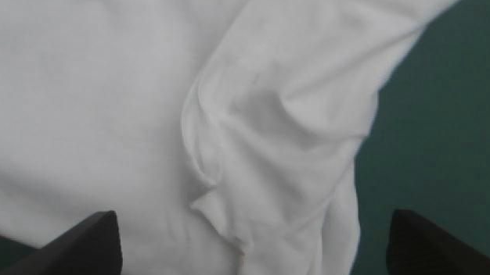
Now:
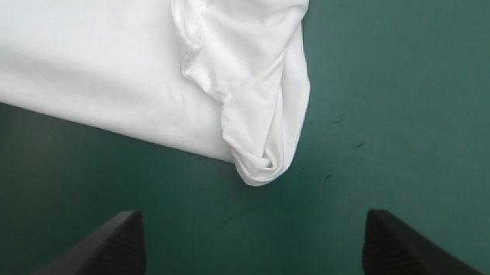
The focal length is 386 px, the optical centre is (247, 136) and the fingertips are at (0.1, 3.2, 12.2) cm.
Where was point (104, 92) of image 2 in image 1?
[81, 217]
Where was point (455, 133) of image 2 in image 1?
out of view
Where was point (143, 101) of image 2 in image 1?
[133, 234]
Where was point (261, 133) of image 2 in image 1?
out of view
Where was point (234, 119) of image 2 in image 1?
out of view
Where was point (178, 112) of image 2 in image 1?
[179, 252]
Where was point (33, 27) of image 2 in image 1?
out of view
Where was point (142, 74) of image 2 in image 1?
[134, 198]
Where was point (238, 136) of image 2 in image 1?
out of view
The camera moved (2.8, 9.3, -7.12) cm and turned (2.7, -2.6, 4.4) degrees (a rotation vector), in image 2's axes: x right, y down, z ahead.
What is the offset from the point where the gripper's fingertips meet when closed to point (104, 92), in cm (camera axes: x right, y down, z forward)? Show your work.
In image 1: (81, 217)
Lens distortion: small
Without the rotation = (81, 217) rotated by (-2.7, 2.6, -4.4) degrees = (107, 246)
Shift in y = 246 - 92 = 154 px
Pixels from centre = 246 - 136 = 110 px
Depth = (focal length * move down - pixels from centre * move ahead) / shift = (386 * 9.3 - 110 * (-7.12)) / 154 = (3589.8 - (-783.2)) / 154 = 4373 / 154 = 28.4 cm
Right of the camera = (x - centre x) * depth / focal length = (104 - 247) * 28.4 / 386 = -10.5 cm
Down from the camera = (y - centre y) * depth / focal length = (92 - 136) * 28.4 / 386 = -3.2 cm
From the fingertips = (right, down, depth) - fingertips = (-10.5, -3.2, 28.4) - (0.1, 3.2, 12.2) = (-10.6, -6.4, 16.2) cm
Between the fingers? no
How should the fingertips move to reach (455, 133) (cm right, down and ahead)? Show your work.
In image 1: out of view, so can't triangulate
Estimated depth ≈ 28.1 cm
Right of the camera = (x - centre x) * depth / focal length = (455 - 247) * 28.1 / 386 = 15.1 cm
Down from the camera = (y - centre y) * depth / focal length = (133 - 136) * 28.1 / 386 = -0.2 cm
From the fingertips = (right, down, depth) - fingertips = (15.1, -0.2, 28.1) - (0.1, 3.2, 12.2) = (15.0, -3.4, 15.9) cm
Between the fingers? no
